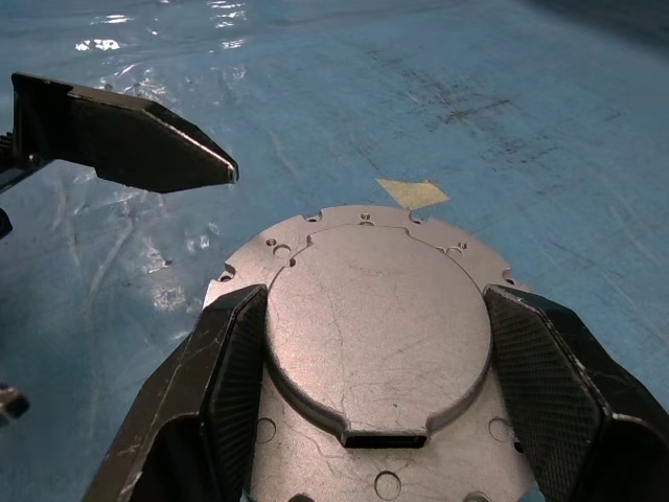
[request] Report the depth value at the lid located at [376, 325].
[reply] 9.5 centimeters
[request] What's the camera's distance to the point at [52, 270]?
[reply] 16.8 centimeters
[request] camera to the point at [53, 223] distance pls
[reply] 18.6 centimeters
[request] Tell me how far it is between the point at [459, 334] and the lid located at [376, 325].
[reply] 1.9 centimeters
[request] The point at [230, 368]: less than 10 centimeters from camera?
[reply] yes
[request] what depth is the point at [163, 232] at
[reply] 18.3 centimeters
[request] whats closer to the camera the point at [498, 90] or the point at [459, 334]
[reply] the point at [459, 334]
